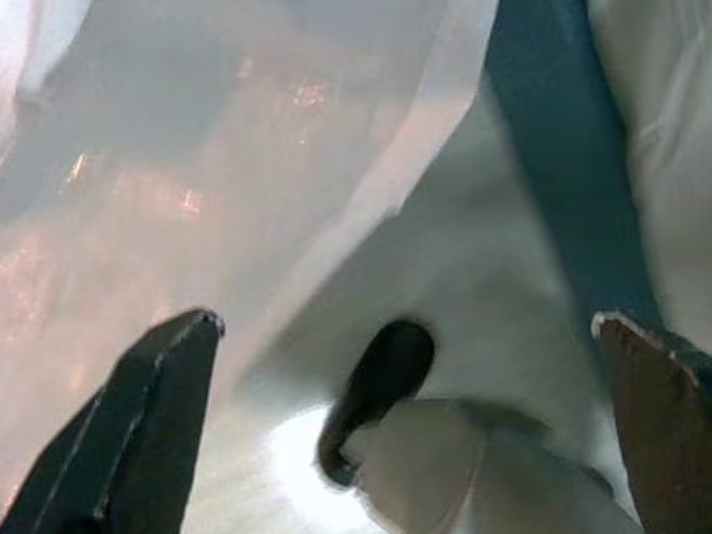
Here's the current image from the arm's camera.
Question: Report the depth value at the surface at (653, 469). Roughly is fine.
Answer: ~9 cm

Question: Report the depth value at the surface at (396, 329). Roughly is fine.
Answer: ~62 cm

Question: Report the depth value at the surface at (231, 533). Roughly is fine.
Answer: ~64 cm

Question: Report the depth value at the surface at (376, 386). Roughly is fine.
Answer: ~60 cm

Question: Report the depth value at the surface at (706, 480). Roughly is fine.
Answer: ~8 cm

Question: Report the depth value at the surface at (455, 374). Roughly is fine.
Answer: ~63 cm

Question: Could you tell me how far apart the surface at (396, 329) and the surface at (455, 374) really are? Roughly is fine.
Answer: ~8 cm

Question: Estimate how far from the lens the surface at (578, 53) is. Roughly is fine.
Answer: ~45 cm

